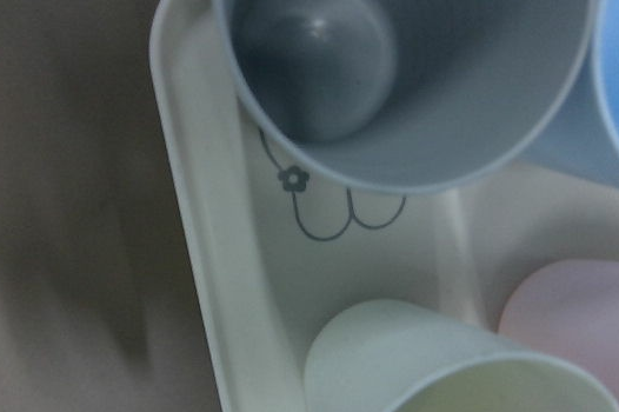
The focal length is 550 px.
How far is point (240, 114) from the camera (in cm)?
18.3
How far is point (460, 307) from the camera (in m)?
0.208
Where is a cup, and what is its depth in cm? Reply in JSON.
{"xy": [399, 82], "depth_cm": 17.7}
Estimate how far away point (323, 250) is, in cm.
19.6
